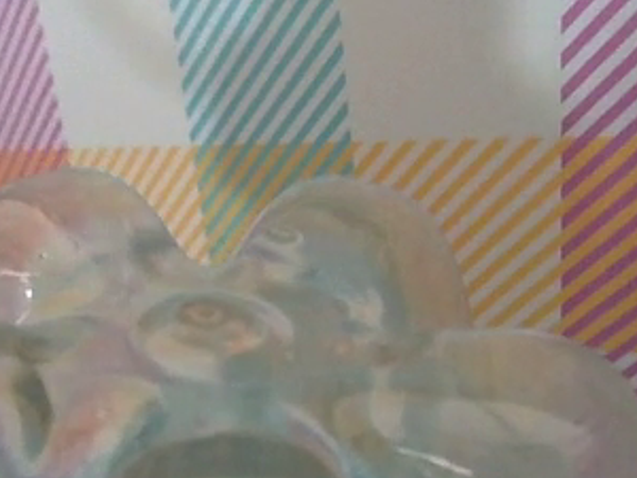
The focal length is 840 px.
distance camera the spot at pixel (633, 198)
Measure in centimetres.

About 33 cm.

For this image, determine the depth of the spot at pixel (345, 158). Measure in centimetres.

About 38 cm.

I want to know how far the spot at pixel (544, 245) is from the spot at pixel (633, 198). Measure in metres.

About 0.04 m.

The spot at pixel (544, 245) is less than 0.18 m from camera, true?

No.

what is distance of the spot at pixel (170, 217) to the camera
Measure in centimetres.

About 44 cm.

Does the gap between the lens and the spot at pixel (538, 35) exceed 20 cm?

Yes.

